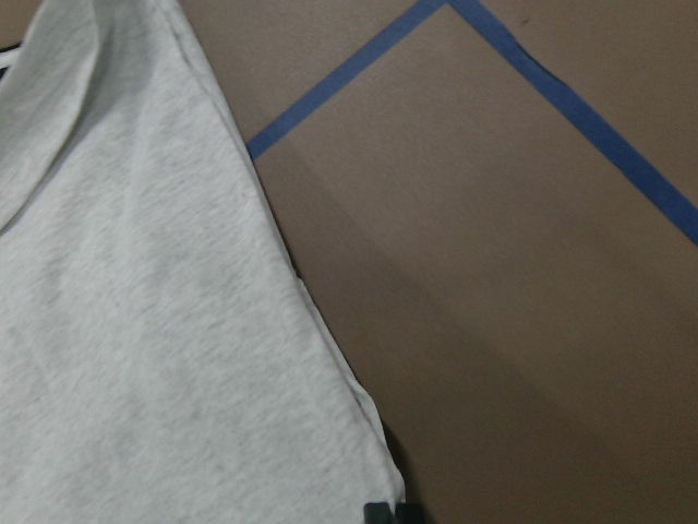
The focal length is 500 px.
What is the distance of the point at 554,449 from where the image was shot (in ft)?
0.594

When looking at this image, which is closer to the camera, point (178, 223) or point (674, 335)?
point (674, 335)

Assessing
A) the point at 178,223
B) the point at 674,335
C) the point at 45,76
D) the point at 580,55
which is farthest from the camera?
the point at 45,76

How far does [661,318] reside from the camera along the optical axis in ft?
0.597

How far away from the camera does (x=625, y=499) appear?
172mm

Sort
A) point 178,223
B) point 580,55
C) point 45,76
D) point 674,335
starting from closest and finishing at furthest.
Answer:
point 674,335, point 580,55, point 178,223, point 45,76

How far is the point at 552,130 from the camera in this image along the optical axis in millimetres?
206

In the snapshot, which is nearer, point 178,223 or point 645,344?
point 645,344

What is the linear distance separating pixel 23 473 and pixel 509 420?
220mm

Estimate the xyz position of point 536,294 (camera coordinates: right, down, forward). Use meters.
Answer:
(0.072, 0.013, 0.195)

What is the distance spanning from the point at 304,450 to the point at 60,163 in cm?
19.6

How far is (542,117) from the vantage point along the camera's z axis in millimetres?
208

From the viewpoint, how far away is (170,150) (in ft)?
0.817

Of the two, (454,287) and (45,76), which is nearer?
(454,287)

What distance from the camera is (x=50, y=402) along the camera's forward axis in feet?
0.775

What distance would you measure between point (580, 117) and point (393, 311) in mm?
109

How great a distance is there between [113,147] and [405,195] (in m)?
0.153

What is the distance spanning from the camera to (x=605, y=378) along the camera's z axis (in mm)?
182

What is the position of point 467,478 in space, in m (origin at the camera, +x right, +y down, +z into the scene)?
(0.043, 0.081, 0.186)

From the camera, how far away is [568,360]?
18.7cm

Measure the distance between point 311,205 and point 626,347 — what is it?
0.452 ft

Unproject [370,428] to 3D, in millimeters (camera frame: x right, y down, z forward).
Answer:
(8, 65, 194)
